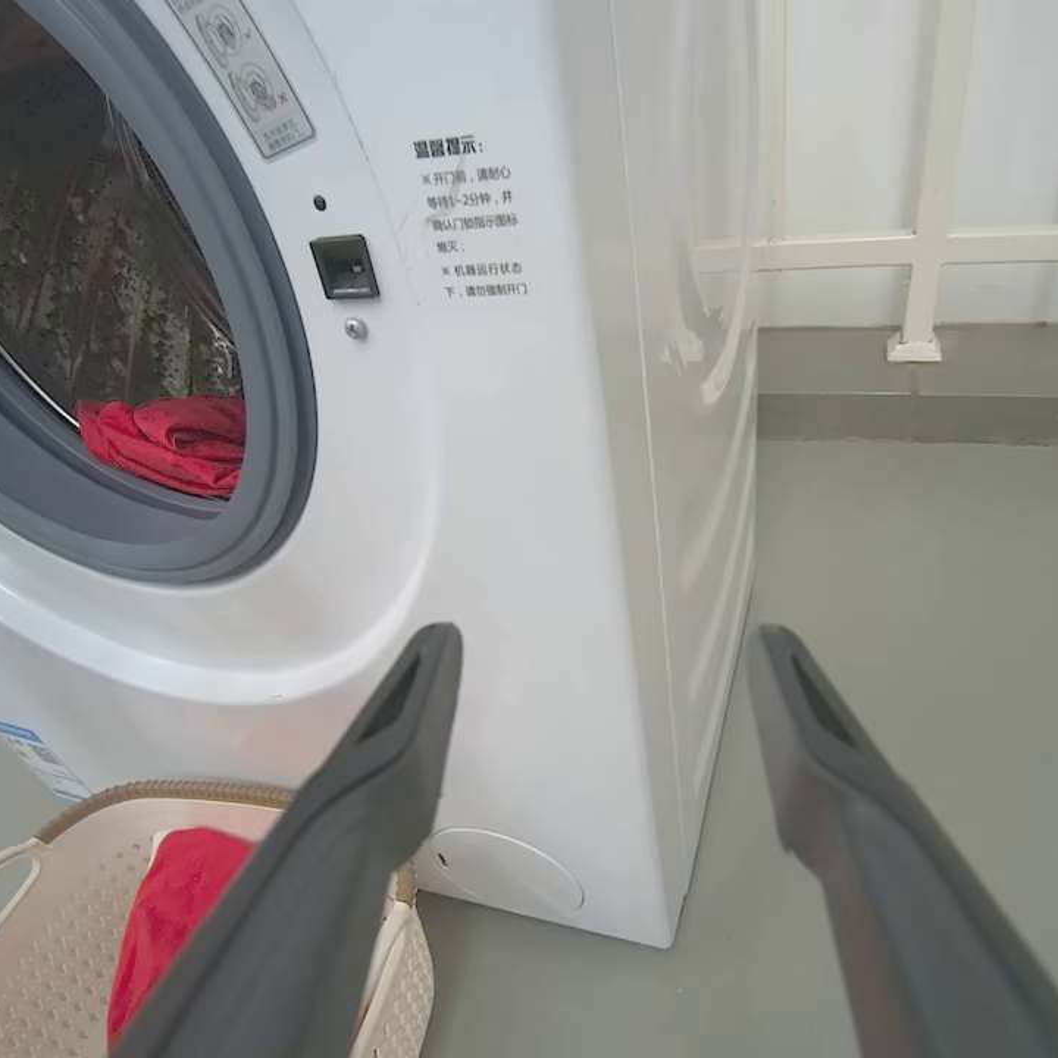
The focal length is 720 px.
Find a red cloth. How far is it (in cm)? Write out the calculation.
Location: (166, 438)
Edges: (157, 482), (162, 400)
Apparent span = sqrt((162 - 157)^2 + (482 - 400)^2) = 82 px
Actual span: about 5.1 cm
Depth = focal length * actual span / apparent span = 720 * 5.1 / 82 = 44.8 cm
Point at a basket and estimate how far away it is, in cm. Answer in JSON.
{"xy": [16, 1004], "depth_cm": 43.3}
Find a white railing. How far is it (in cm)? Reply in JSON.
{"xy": [930, 247], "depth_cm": 86.3}
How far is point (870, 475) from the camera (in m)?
0.883
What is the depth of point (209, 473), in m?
0.423
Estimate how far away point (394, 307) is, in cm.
25.1
